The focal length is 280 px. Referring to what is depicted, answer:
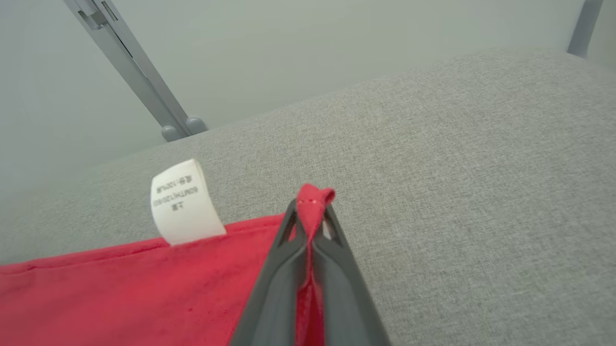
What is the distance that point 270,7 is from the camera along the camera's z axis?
1.736ft

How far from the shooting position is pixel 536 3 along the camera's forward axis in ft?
1.92

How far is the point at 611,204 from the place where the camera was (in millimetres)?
155

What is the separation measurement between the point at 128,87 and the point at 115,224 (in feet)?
1.56

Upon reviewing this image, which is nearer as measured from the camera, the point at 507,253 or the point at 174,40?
the point at 507,253

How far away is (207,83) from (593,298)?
654 millimetres

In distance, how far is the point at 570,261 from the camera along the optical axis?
0.14 metres

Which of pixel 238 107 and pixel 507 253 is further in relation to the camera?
pixel 238 107

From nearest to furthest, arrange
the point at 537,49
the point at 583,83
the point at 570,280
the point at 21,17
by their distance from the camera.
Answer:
the point at 570,280 < the point at 583,83 < the point at 537,49 < the point at 21,17

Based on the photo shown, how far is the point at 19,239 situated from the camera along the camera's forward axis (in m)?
0.27

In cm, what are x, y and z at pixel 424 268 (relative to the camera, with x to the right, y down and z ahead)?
(6.4, 5.3, 15.3)

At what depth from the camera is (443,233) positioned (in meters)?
0.17

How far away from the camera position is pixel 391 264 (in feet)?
0.52

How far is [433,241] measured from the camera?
0.16 meters

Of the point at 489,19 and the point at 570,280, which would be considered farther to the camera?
the point at 489,19

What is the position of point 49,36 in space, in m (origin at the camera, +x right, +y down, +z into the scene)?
(-0.497, -0.264, 0.505)

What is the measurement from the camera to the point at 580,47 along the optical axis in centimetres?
64.4

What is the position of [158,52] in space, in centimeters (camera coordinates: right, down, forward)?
(-30.3, -24.5, 55.5)

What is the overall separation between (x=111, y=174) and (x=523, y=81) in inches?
17.30

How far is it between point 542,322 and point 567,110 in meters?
0.17

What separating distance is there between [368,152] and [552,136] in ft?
0.42

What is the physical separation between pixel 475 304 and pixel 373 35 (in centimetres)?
57.7

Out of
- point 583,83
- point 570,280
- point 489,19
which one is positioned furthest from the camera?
point 489,19
